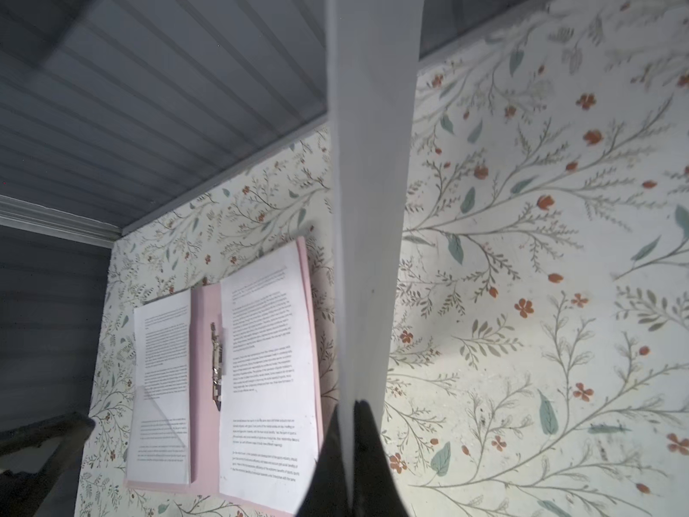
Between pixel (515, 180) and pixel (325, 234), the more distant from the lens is pixel (325, 234).
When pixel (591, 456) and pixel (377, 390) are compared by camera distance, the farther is pixel (591, 456).
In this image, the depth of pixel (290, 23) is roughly 37 cm.
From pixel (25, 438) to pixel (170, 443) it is 43 cm.
